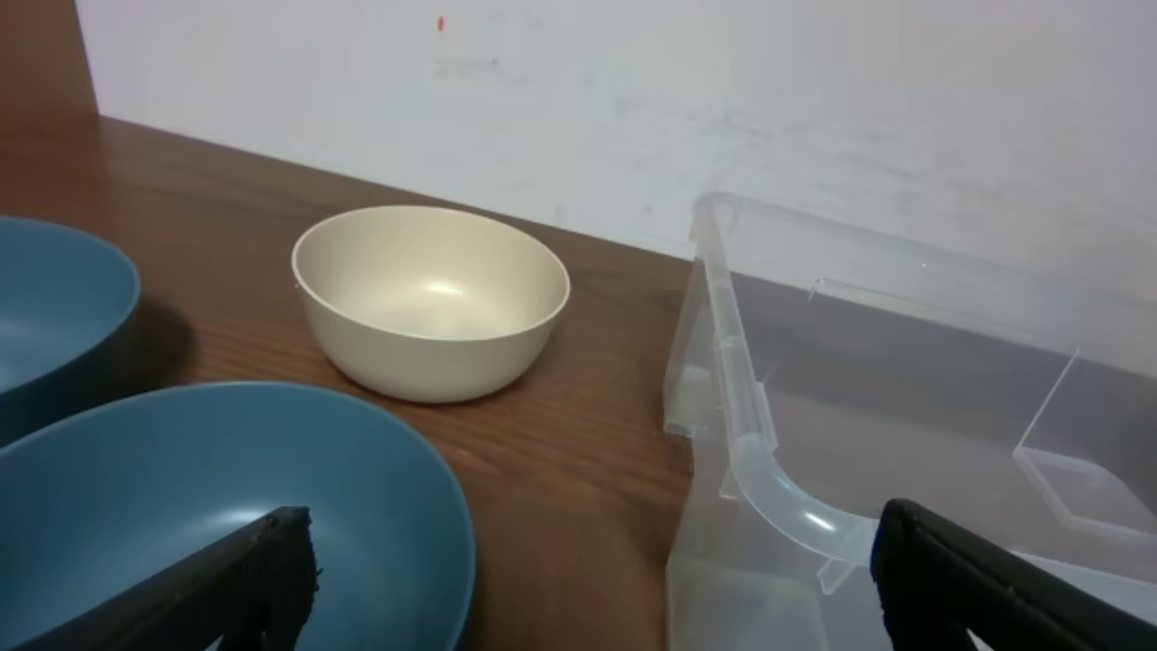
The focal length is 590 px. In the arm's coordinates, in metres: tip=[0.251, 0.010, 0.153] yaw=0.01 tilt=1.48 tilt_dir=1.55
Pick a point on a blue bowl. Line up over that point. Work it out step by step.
Blue bowl: at (141, 478)
Where the gripper would land: below the image
Gap right in the image: about -0.153 m
Gap up in the image: about 0.109 m
Image right, in the arm's axes = (cos(yaw), sin(yaw)) = (cos(0.01), sin(0.01)) = (1.000, 0.010)
Image up, in the arm's axes = (-sin(yaw), cos(yaw)) = (-0.010, 1.000)
Move = gap right * image right + gap up * image up = -0.153 * (1.000, 0.010) + 0.109 * (-0.010, 1.000) = (-0.154, 0.107) m
Goal = tip + move = (0.251, 0.010) + (-0.154, 0.107) = (0.097, 0.117) m
Distance to move = sqrt((-0.154)^2 + 0.107^2) = 0.188 m
Lined up before the move (within 0.02 m)? 0.188 >= 0.02, so no
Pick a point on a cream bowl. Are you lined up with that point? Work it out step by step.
Cream bowl: at (436, 290)
Where the gripper would land: below the image
Gap right in the image: about -0.074 m
Gap up in the image: about 0.325 m
Image right, in the arm's axes = (cos(yaw), sin(yaw)) = (cos(0.01), sin(0.01)) = (1.000, 0.010)
Image up, in the arm's axes = (-sin(yaw), cos(yaw)) = (-0.010, 1.000)
Move = gap right * image right + gap up * image up = -0.074 * (1.000, 0.010) + 0.325 * (-0.010, 1.000) = (-0.077, 0.324) m
Goal = tip + move = (0.251, 0.010) + (-0.077, 0.324) = (0.174, 0.334) m
Distance to move = sqrt((-0.077)^2 + 0.324^2) = 0.333 m
Lined up (within 0.02 m)? 0.333 >= 0.02, so no
